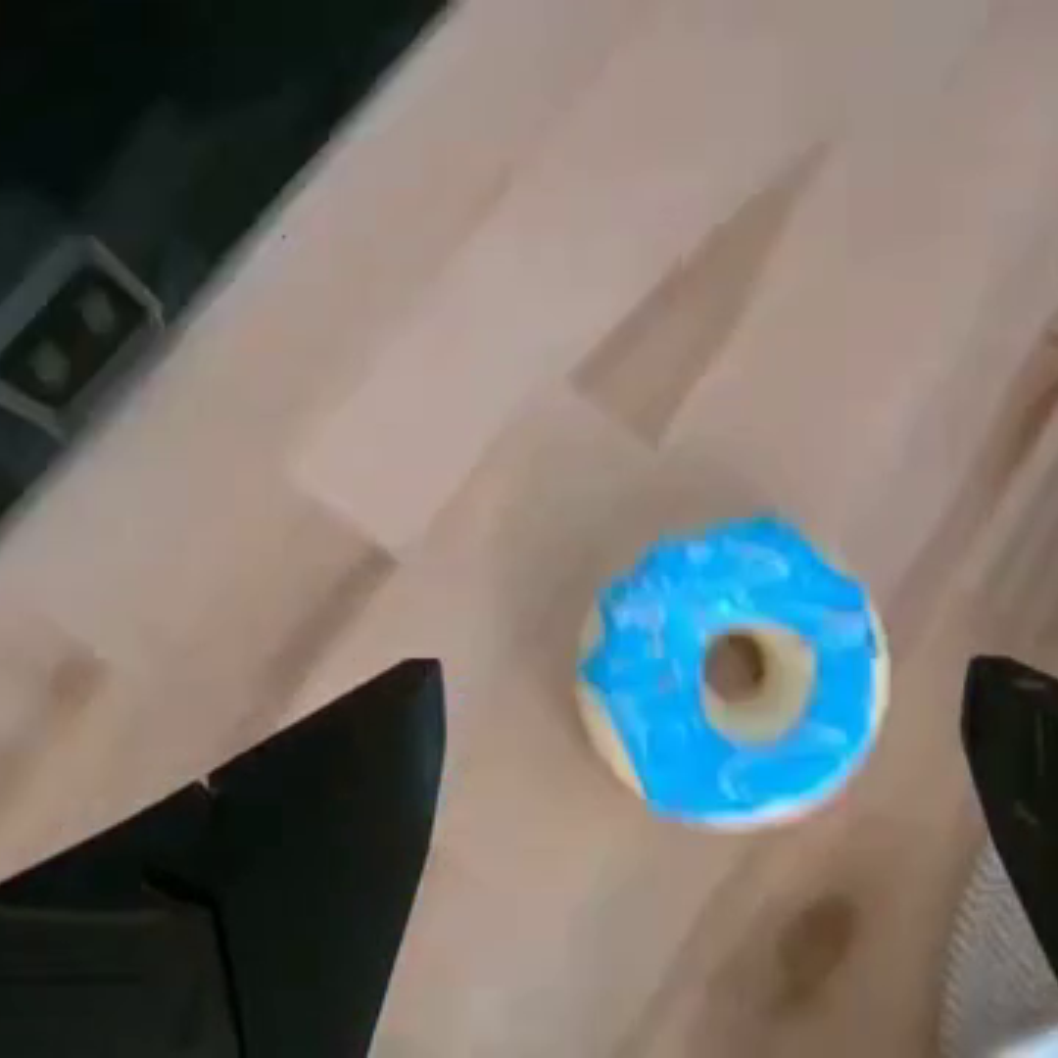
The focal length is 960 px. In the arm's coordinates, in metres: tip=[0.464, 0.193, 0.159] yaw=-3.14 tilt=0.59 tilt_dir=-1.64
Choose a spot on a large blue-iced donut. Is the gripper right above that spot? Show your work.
Large blue-iced donut: pixel (733, 671)
Going straight down, the gripper lands at: (646, 730)
Error right in the image ≈ 0.023 m
Error up in the image ≈ 0.016 m
Image right, in the arm's axes = (cos(yaw), sin(yaw)) = (cos(-3.14), sin(-3.14)) = (-1.000, -0.002)
Image up, in the arm's axes = (-sin(yaw), cos(yaw)) = (0.002, -1.000)
Move = error right · image right + error up · image up = 0.023 · (-1.000, -0.002) + 0.016 · (0.002, -1.000) = (-0.023, -0.016) m
New position = tip + move = (0.464, 0.193) + (-0.023, -0.016) = (0.441, 0.177) m
Distance to move = √((-0.023)² + (-0.016)²) = 0.028 m
Lined up (within 0.02 m)? 0.028 ≥ 0.02, so no
